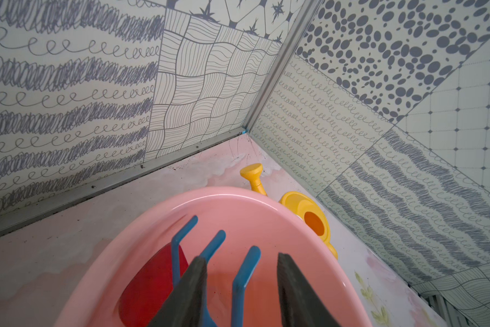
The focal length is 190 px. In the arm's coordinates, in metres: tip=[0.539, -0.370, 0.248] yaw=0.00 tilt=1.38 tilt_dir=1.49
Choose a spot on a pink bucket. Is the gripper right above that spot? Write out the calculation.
Pink bucket: at (257, 221)
Spot straight below the gripper: (238, 269)
Gap right in the picture: about 0.043 m
Gap up in the picture: about 0.076 m
Picture right, in the arm's axes = (cos(yaw), sin(yaw)) = (cos(0.00), sin(0.00)) = (1.000, 0.000)
Picture up, in the arm's axes = (-sin(yaw), cos(yaw)) = (0.000, 1.000)
Move = gap right * picture right + gap up * picture up = 0.043 * (1.000, 0.000) + 0.076 * (0.000, 1.000) = (0.043, 0.076) m
Goal = tip + move = (0.539, -0.370) + (0.043, 0.076) = (0.582, -0.294) m
Distance to move = sqrt(0.043^2 + 0.076^2) = 0.087 m
Lined up (within 0.02 m)? 0.087 >= 0.02, so no
